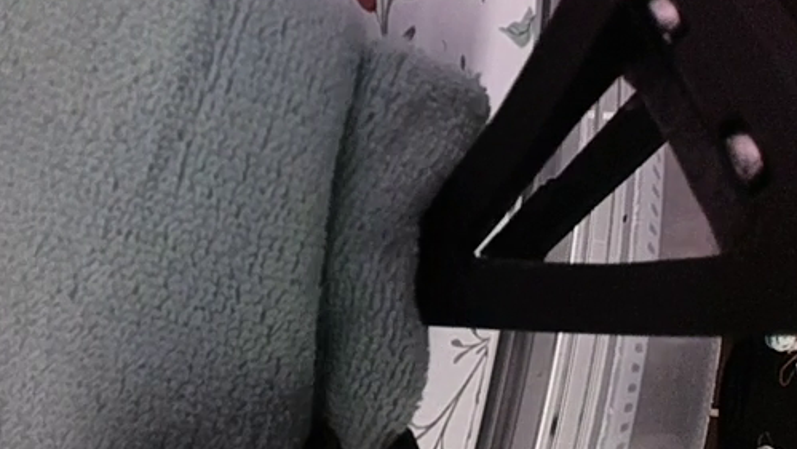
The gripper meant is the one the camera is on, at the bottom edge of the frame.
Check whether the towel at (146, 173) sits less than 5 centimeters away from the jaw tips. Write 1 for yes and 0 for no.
0
